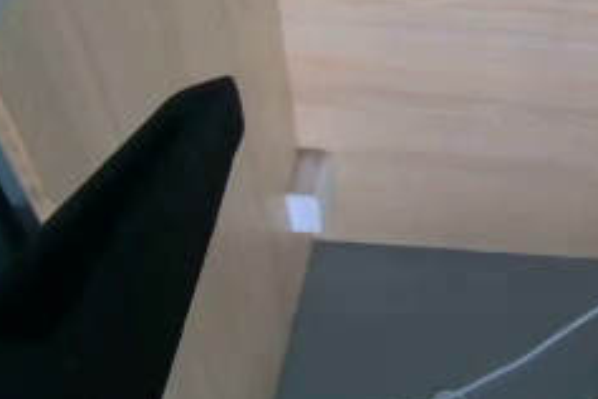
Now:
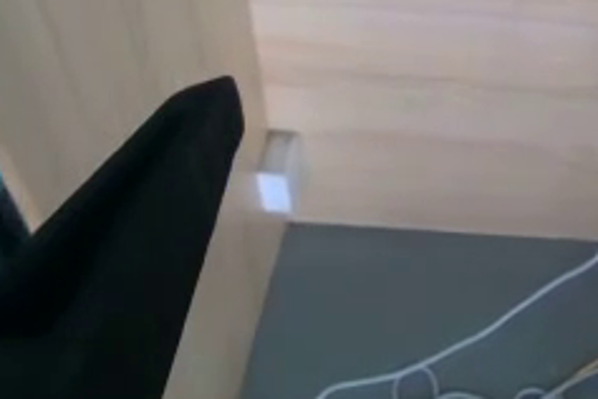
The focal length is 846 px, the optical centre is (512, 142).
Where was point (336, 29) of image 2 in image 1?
[371, 49]
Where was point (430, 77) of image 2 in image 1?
[466, 97]
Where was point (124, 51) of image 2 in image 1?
[165, 86]
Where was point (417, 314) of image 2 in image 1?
[449, 337]
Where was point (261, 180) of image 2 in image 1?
[290, 200]
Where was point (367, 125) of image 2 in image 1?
[399, 145]
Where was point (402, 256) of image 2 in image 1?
[432, 276]
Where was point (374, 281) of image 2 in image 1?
[404, 303]
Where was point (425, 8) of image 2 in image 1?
[463, 28]
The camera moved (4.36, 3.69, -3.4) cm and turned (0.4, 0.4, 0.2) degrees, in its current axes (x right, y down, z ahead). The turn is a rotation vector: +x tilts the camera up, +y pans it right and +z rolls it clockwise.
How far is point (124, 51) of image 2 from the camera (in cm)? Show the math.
Same point in image 1: (165, 86)
Lens distortion: small
With the camera's turn undone = (165, 86) rotated by (-0.4, -0.4, -0.2) degrees = (158, 93)
Disparity in y = 93 - 51 = 42 px
Pixels from centre = 93 - 142 = -49 px
Depth = (focal length · move down - pixels from centre · move ahead) / disparity = (846 · 3.69 - (-49) · (-3.4)) / 42 = (3121.74 - 166.6) / 42 = 2955.14 / 42 = 70.4 cm
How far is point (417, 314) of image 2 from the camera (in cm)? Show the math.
Same point in image 1: (449, 337)
Lens distortion: small
With the camera's turn undone = (449, 337) rotated by (-0.4, -0.4, -0.2) degrees = (444, 344)
Disparity in y = 344 - 314 = 30 px
Pixels from centre = 344 - 142 = 202 px
Depth = (focal length · move down - pixels from centre · move ahead) / disparity = (846 · 3.69 - 202 · (-3.4)) / 30 = (3121.74 - (-686.8)) / 30 = 3808.54 / 30 = 127.0 cm
